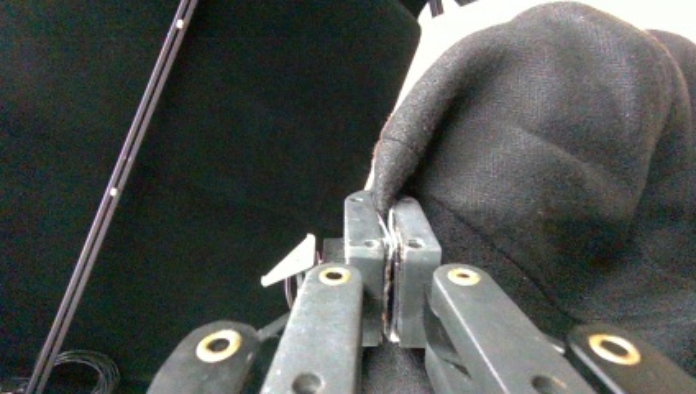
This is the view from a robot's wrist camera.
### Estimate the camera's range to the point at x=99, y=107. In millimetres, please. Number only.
995

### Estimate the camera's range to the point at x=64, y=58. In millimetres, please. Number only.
939

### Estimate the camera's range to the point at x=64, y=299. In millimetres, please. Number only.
1024

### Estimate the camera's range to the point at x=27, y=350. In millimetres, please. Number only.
1048

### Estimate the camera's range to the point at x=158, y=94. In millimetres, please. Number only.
1043

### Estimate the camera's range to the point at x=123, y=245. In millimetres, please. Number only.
1115

